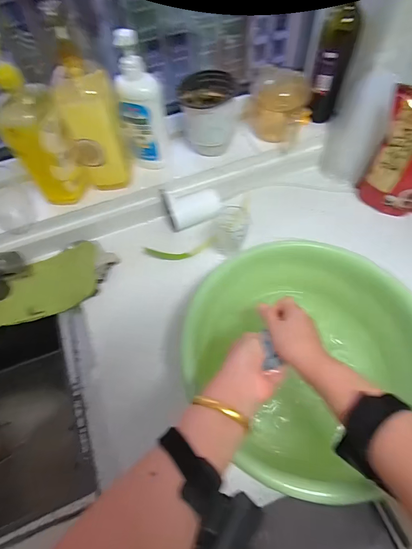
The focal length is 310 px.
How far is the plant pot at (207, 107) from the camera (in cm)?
66.7
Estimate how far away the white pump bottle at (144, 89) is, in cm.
59.0
